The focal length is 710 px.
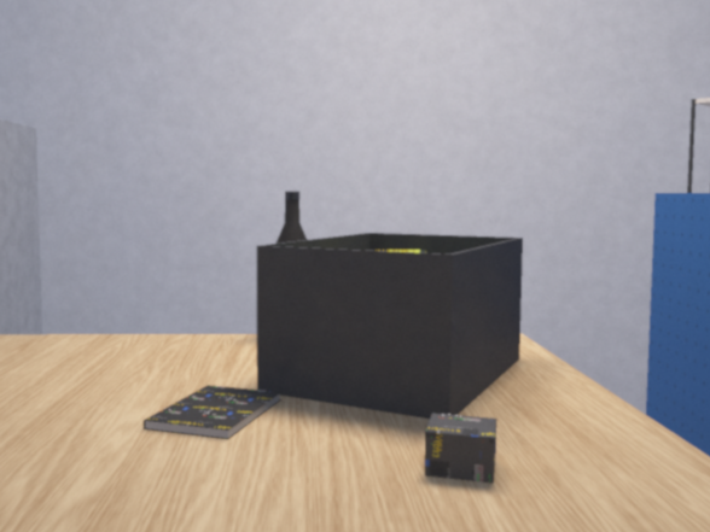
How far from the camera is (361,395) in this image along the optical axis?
991 mm

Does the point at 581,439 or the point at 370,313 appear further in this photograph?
the point at 370,313

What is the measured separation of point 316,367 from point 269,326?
0.10 meters

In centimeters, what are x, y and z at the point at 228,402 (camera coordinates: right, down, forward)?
(-17.3, 18.7, 97.0)

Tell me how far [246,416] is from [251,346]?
470 mm

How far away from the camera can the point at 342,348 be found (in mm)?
997

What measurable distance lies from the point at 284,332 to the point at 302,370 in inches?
2.43

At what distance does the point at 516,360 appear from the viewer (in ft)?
4.17

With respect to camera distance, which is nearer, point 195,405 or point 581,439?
point 581,439

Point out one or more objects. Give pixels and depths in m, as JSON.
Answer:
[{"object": "box", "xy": [460, 448], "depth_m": 0.748}, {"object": "book", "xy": [213, 411], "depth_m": 0.926}]

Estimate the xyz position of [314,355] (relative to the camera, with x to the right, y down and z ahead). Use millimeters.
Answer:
(-58, 128, 1018)

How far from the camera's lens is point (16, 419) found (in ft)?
3.02

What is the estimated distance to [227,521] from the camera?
2.122 ft

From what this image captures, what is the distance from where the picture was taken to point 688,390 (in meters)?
1.41

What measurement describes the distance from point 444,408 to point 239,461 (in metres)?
0.29

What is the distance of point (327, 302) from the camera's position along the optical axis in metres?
1.00

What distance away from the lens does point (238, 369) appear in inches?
47.09

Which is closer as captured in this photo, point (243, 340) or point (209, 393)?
point (209, 393)
